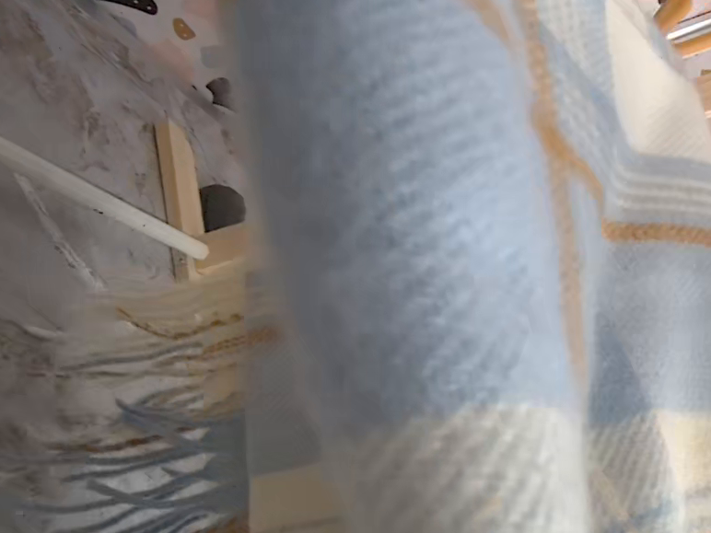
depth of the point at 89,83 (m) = 0.499
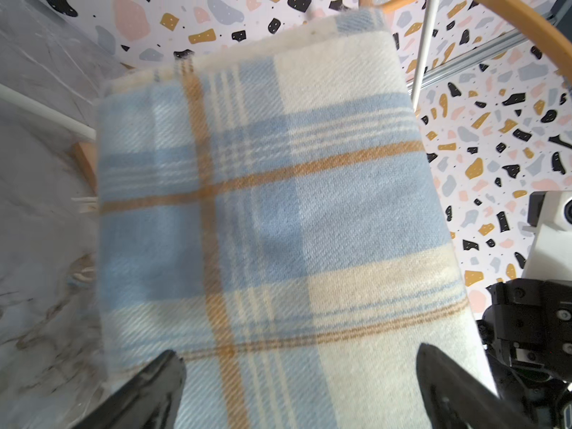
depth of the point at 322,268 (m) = 0.140
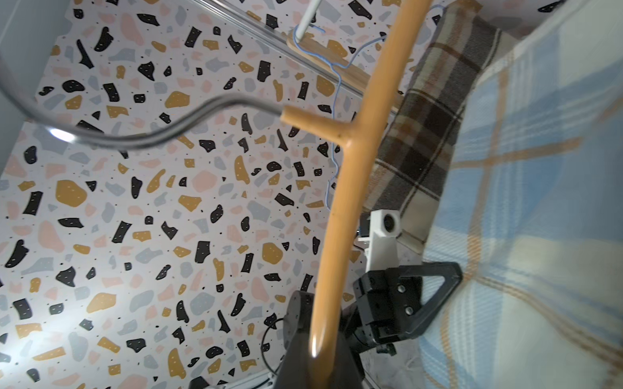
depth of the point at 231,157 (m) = 0.752
